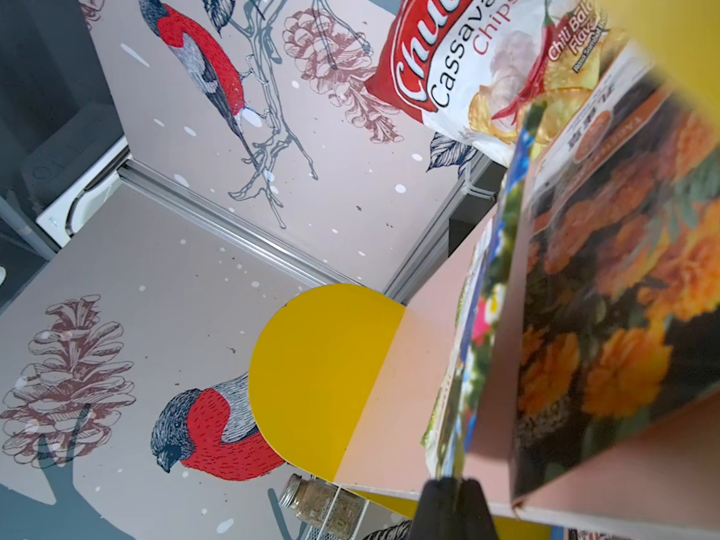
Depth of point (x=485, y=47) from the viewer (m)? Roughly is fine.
roughly 0.27m
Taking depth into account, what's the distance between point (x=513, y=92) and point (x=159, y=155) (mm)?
roughly 708mm
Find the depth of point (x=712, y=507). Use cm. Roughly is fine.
roughly 6cm
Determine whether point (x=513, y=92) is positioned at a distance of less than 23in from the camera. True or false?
true
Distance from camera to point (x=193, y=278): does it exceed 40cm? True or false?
true
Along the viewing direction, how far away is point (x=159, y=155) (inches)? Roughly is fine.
roughly 32in
